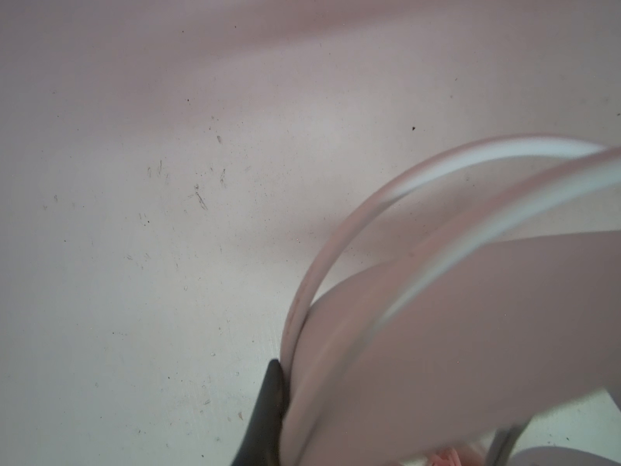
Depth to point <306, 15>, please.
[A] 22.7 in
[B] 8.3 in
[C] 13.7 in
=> B
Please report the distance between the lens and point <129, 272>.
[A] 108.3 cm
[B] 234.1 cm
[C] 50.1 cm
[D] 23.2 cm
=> D
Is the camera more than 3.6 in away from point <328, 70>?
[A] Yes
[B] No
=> A
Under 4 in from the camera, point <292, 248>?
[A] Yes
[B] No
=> B
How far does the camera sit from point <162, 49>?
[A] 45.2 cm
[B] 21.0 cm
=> B
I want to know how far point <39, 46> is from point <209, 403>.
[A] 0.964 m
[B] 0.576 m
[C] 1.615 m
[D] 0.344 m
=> D
